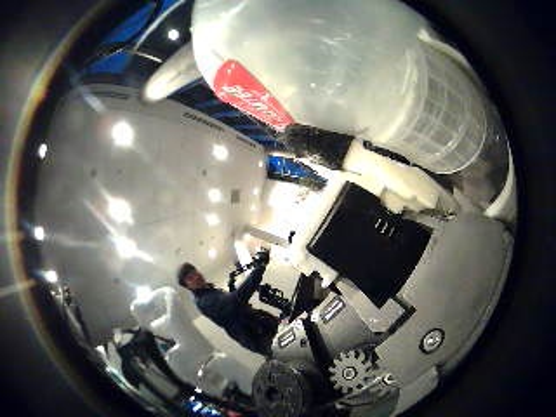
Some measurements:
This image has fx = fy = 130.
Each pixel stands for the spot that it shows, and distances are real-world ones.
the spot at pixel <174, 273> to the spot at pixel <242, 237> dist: 3411 millimetres
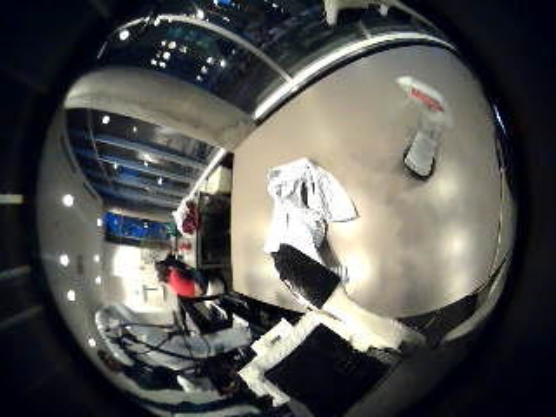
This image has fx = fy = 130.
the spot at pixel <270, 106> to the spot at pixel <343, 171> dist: 1703 millimetres
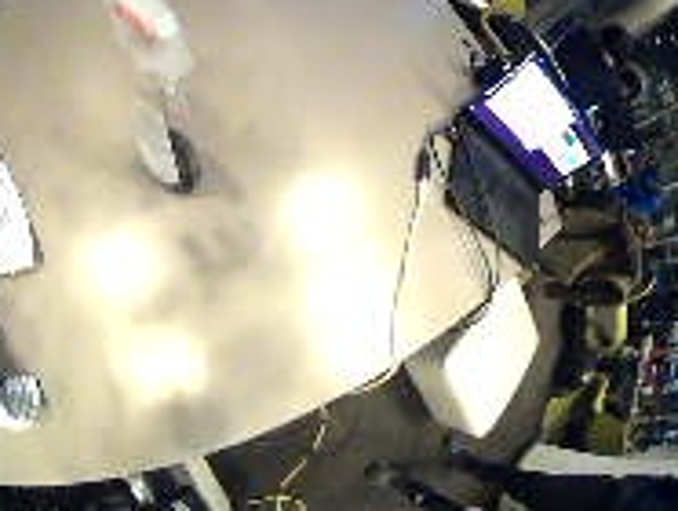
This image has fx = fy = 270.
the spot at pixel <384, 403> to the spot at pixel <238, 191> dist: 1237 millimetres
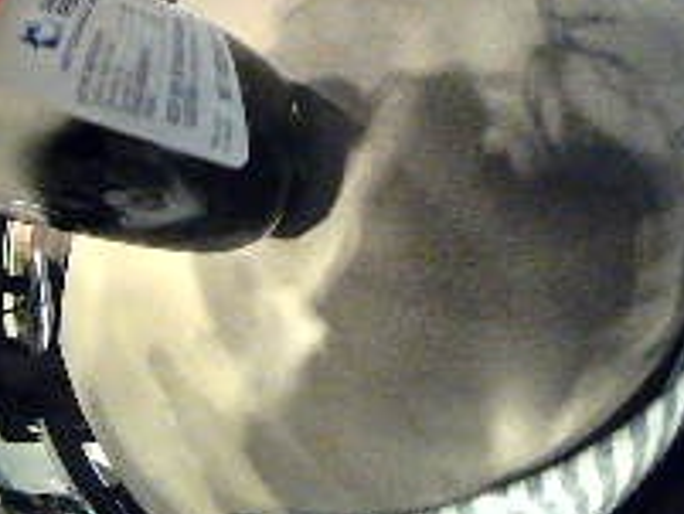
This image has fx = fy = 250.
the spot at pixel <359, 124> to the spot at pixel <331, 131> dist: 10 millimetres
